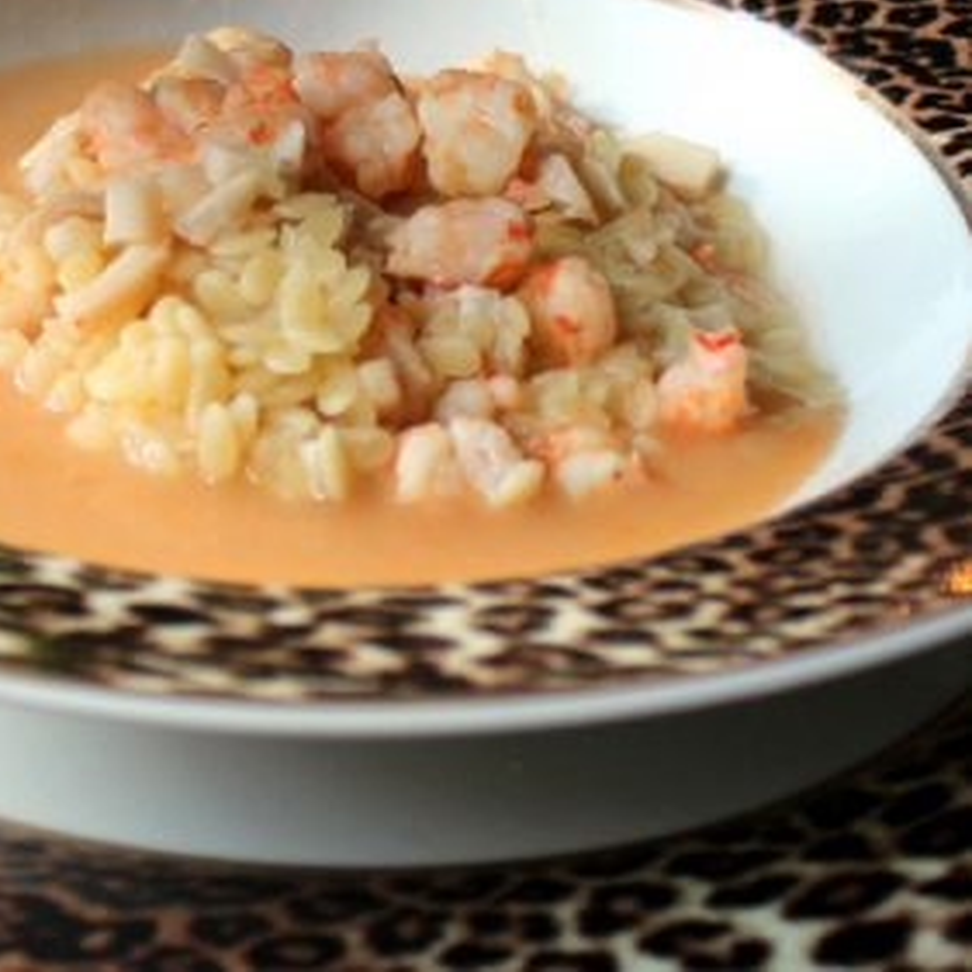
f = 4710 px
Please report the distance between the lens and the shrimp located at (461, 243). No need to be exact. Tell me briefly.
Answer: 75 centimetres or so.
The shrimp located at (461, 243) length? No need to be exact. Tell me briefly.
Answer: Probably 2 centimetres.
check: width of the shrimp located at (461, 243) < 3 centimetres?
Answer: yes
